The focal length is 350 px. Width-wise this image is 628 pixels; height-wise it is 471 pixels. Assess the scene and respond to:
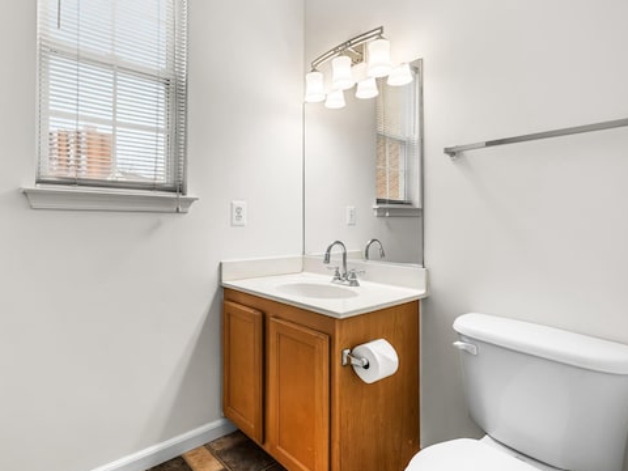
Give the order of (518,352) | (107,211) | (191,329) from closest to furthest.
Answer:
(518,352)
(107,211)
(191,329)

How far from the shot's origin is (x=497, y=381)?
124 cm

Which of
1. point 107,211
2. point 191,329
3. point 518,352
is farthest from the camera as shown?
point 191,329

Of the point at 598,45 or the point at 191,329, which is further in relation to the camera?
the point at 191,329

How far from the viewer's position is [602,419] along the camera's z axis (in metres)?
1.07

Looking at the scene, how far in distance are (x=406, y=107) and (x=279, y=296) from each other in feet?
3.50

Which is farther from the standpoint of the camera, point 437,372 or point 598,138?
point 437,372

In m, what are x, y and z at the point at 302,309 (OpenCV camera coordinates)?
(-0.05, 0.29, 1.38)

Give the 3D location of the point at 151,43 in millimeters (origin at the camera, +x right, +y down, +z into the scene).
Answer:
(-752, -879, 1556)

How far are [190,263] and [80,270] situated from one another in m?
0.47

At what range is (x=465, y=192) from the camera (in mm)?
1522

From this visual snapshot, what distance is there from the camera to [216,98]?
5.83ft

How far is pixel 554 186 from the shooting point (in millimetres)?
1296

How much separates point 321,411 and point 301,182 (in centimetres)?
132

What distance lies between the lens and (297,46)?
2.19 metres

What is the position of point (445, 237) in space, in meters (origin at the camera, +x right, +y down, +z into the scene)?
(0.57, 0.01, 1.59)

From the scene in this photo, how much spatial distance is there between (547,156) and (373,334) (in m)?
0.89

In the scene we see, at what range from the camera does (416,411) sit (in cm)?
163

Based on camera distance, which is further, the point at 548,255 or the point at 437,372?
the point at 437,372

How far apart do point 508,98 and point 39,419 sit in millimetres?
2191

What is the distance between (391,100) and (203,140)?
0.96 metres

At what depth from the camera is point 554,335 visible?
122 cm

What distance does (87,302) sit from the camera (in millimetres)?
1388
